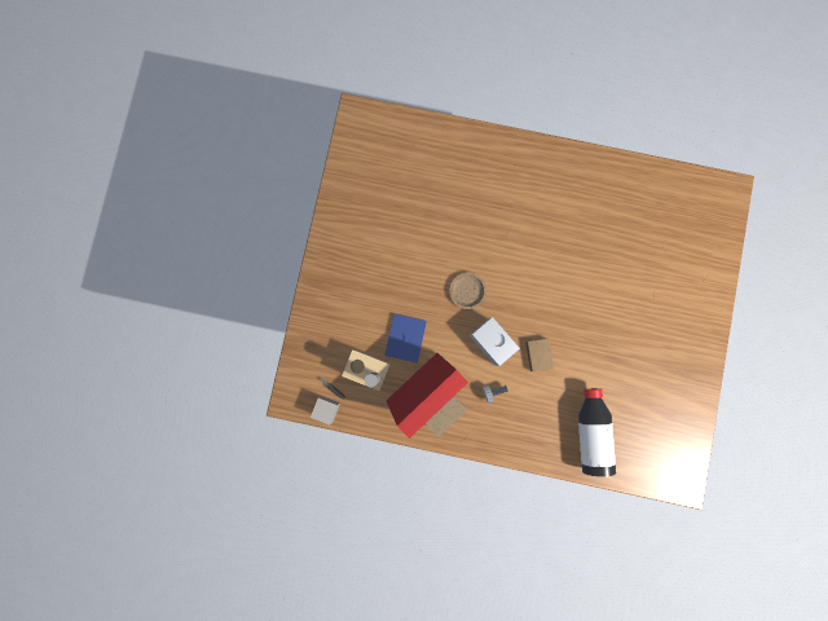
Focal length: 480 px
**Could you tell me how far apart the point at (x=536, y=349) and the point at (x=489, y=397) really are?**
11.6 centimeters

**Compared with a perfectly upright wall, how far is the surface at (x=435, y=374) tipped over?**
17°

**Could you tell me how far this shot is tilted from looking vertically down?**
5°

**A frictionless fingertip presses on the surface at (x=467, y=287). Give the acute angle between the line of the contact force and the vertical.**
1°

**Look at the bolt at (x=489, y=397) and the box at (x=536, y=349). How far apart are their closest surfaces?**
5.1 centimeters

